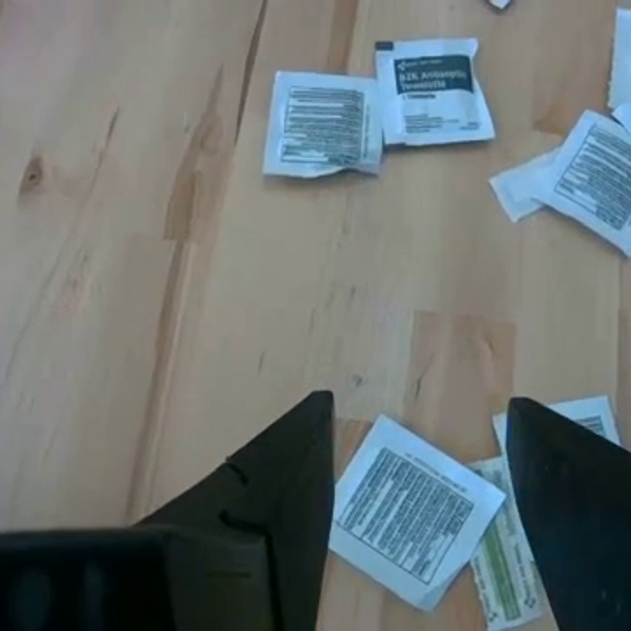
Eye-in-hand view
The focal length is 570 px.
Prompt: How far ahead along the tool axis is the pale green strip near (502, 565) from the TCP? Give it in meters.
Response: 0.073 m

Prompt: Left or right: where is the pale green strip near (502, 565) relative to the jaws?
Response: right

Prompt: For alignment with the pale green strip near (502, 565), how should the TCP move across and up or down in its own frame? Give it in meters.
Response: right: 0.037 m and down: 0.105 m

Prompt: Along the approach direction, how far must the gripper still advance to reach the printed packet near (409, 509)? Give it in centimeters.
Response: 8.2 cm

